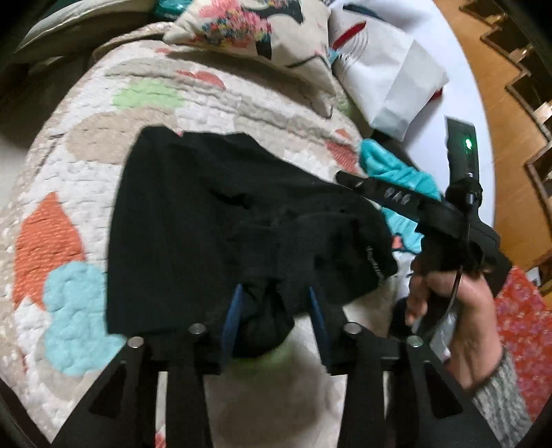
Query: Depth reading at the white pillow at (386, 72), in millimetres? A rough figure will do. Answer 'NOT_FOUND' if you can't see it.
Result: 397
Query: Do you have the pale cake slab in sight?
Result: No
